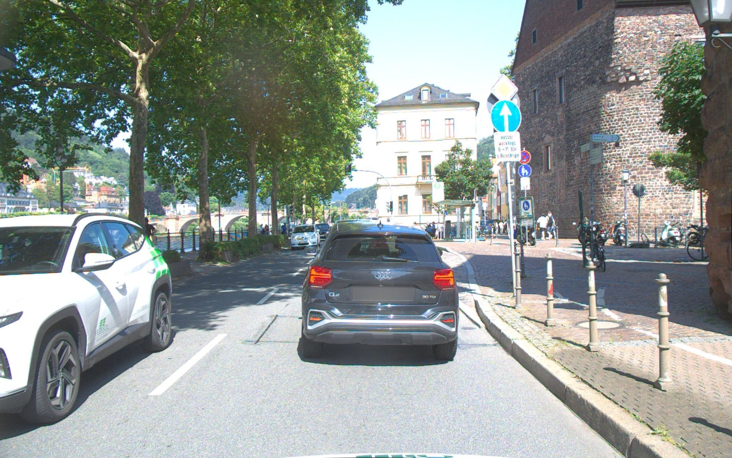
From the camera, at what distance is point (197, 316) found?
1039cm

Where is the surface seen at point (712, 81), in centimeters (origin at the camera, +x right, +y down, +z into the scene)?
(442, -178, 799)

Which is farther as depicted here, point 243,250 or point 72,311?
point 243,250

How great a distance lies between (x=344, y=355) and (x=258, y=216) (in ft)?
110

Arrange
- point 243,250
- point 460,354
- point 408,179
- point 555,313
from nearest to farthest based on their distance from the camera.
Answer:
point 460,354 → point 555,313 → point 243,250 → point 408,179

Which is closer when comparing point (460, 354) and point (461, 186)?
point (460, 354)

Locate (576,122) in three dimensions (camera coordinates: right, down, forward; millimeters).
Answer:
(14536, -6959, 43725)

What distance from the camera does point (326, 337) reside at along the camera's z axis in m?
6.28

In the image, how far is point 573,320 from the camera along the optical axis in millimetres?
8255

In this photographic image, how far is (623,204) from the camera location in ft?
129

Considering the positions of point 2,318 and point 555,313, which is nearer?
point 2,318

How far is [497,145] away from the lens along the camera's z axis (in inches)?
425

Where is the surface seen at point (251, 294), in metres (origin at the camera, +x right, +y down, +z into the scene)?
(-2.62, 1.44, 13.40)

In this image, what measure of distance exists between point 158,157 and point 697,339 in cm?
3520

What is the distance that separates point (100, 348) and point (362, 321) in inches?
98.3

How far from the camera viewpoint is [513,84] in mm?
11099

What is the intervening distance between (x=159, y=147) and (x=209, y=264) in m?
10.0

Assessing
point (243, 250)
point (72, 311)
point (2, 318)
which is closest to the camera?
point (2, 318)

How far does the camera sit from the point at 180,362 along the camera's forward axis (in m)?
6.87

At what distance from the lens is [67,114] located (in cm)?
2252

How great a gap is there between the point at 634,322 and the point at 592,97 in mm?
36716

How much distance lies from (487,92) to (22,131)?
56.3 feet

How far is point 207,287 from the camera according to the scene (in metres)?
16.0
